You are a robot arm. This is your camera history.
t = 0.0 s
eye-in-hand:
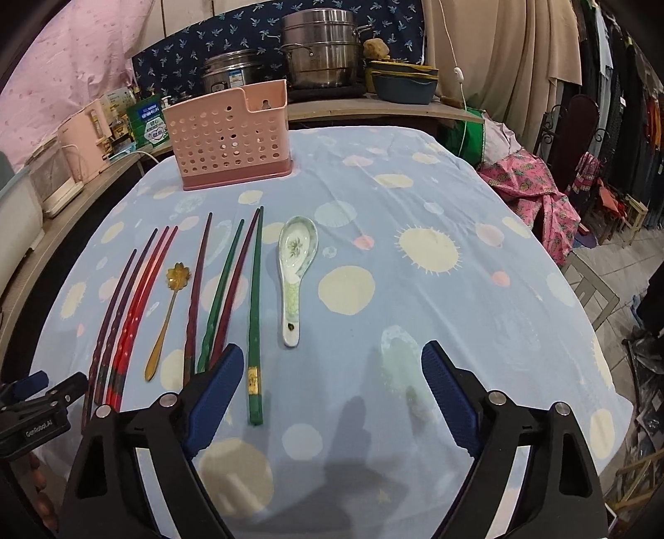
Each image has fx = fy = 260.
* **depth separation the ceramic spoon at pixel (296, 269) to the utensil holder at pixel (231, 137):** 3.1 inches
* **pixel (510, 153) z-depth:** 27.4 inches
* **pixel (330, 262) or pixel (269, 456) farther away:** pixel (330, 262)
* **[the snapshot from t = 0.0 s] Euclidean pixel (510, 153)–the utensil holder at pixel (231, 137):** 36.5 inches
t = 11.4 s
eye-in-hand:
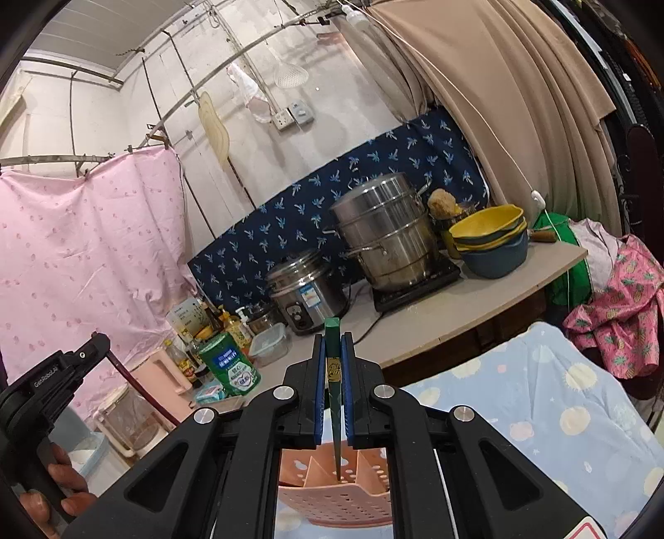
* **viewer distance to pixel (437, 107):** 33.8 inches
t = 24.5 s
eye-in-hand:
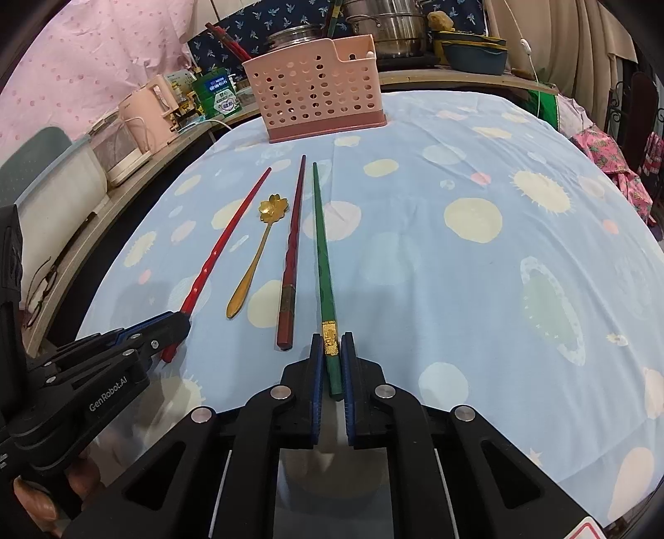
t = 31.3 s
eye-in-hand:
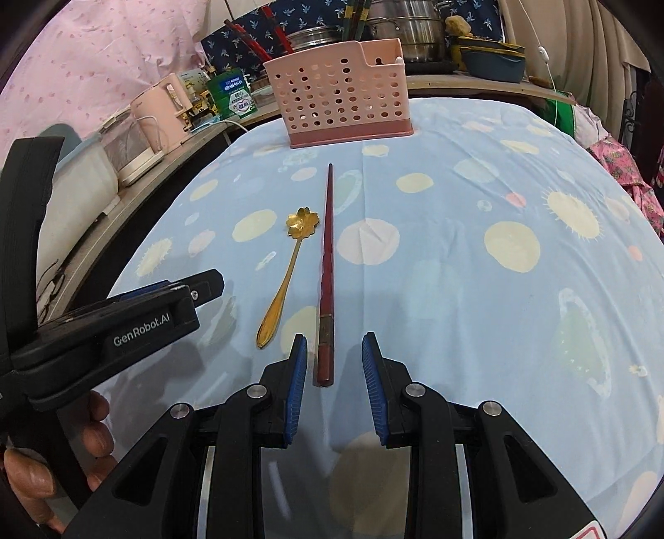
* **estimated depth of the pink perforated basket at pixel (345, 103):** 11.2 inches
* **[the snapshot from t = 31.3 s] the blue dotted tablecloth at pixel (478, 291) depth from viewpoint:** 5.3 inches
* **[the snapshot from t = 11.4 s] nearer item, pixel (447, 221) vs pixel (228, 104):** pixel (447, 221)
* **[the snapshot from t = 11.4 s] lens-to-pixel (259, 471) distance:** 1.8 inches
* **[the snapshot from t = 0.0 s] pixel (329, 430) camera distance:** 5.3 inches
